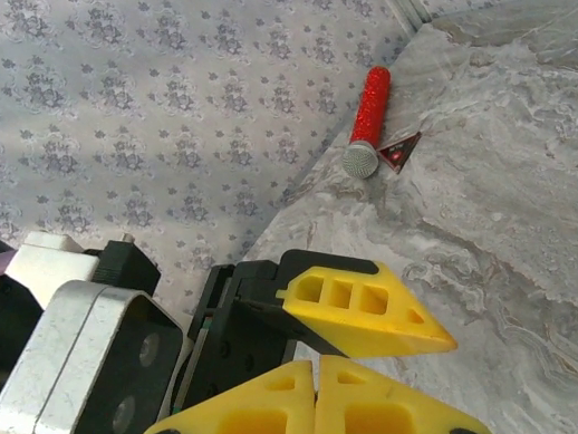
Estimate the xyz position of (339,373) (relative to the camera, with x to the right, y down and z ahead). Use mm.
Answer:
(10, 30, 83)

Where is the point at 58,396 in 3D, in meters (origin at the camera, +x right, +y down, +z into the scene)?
(-0.054, 0.043, 0.105)

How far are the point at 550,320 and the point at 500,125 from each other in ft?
0.826

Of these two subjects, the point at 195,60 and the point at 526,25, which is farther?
the point at 195,60

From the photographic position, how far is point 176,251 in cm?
70.8

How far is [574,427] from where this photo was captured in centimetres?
28.0

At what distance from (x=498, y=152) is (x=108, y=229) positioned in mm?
536

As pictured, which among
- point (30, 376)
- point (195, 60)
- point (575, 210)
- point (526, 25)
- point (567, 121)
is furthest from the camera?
point (195, 60)

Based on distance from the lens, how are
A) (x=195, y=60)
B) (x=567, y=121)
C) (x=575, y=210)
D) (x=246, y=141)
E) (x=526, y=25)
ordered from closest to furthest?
(x=575, y=210) < (x=567, y=121) < (x=526, y=25) < (x=195, y=60) < (x=246, y=141)

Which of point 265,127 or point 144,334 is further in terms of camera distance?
point 265,127

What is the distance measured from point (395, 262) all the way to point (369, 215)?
0.094 meters

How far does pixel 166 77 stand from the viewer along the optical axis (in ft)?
2.111

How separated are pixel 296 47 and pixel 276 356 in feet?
2.092

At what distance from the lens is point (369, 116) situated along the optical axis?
2.078ft

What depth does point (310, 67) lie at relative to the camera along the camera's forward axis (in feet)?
2.456

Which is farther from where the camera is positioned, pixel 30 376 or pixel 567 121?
pixel 567 121

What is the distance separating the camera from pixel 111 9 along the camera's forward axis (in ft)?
1.941

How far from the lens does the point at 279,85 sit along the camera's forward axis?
2.388 ft

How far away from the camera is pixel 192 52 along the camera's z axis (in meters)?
0.653

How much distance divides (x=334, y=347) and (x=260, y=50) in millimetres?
609

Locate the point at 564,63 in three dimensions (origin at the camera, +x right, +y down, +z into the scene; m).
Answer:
(0.317, -0.178, 0.482)

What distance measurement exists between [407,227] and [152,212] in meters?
0.390

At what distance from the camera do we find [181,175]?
0.684m
